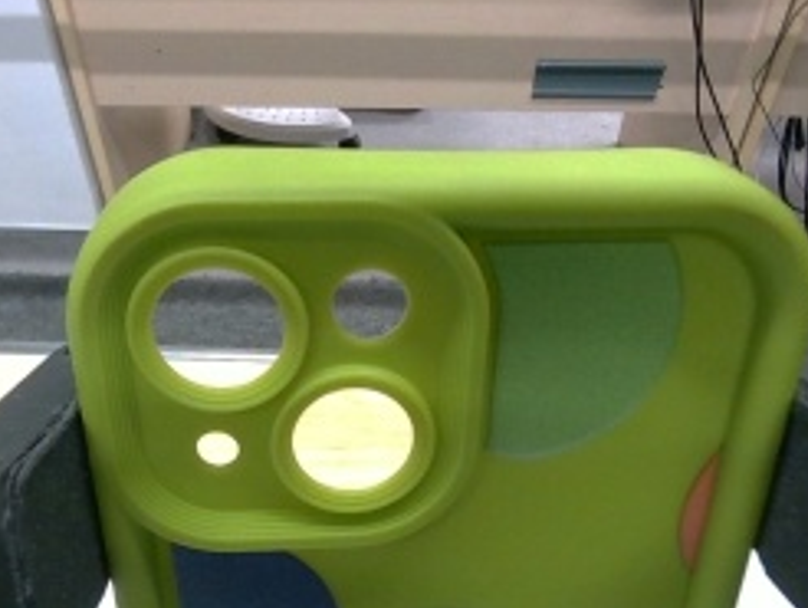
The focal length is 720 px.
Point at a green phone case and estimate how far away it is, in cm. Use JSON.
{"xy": [441, 455], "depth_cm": 7.6}
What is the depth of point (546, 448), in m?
0.078
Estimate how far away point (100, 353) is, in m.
0.069
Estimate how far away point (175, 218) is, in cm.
6.5
